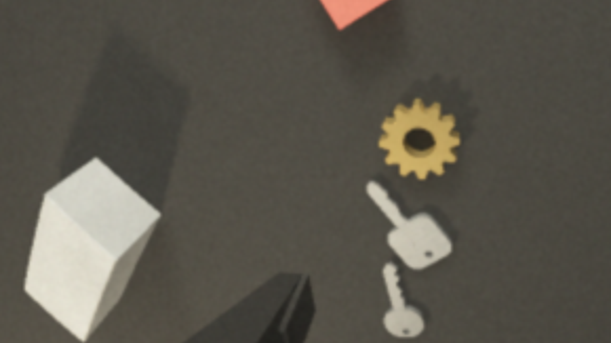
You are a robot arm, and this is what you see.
**the box at 87,247 further from lens than the gear at 420,120
True or false?**
True.

**How far is pixel 152,74 away from the key at 411,232? Give it in centimeters. Just the number.**
14.6

**Report the depth value at pixel 152,22. Give it in centimeters. Just the number.**
22.6

**The key at 411,232 — depth? Give it in centimeters. Just the number.**
22.8

**Does the gap between the lens and pixel 112,55 exceed 10 cm? True or false?**
True.

**What's the distance to pixel 152,74 from the camera position? Give it in centimeters. Just the number.**
23.8

